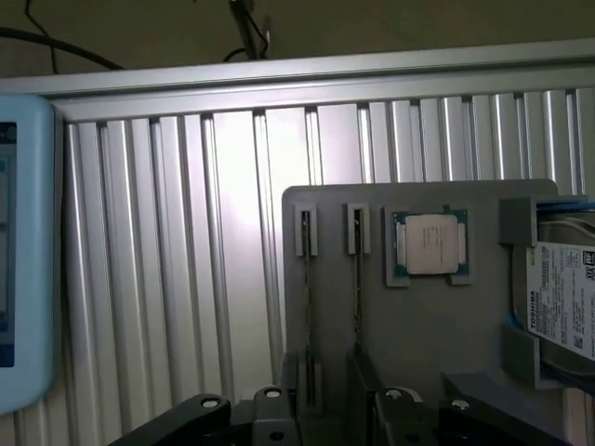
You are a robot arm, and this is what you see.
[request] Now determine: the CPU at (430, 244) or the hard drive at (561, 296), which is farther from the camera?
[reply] the CPU
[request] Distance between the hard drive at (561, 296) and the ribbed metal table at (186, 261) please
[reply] 10 in
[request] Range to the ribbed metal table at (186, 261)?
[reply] 11 in
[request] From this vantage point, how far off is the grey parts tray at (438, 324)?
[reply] 11 in
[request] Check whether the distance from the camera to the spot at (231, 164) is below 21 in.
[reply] yes
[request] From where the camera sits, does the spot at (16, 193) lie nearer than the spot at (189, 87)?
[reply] yes
